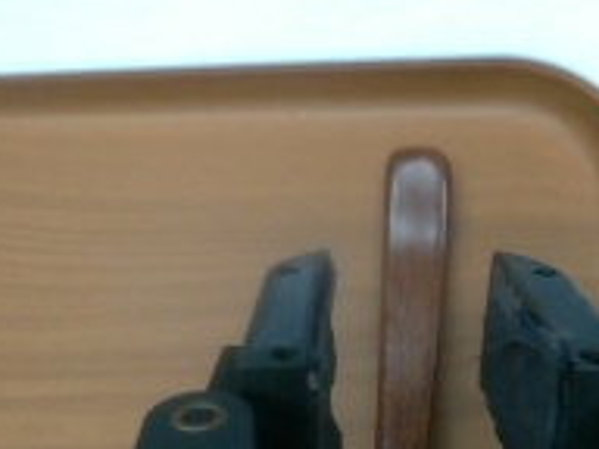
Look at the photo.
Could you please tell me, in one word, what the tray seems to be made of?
Wood.
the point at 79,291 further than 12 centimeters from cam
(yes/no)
yes
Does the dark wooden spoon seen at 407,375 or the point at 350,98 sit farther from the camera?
the point at 350,98
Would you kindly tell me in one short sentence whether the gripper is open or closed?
The gripper is open, with a gap between its two fingers.
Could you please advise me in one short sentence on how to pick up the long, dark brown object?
Please grip it gently across its narrow sides, then lift it slowly.
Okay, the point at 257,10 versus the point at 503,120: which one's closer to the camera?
the point at 503,120
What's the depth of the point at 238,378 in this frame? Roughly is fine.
8 centimeters
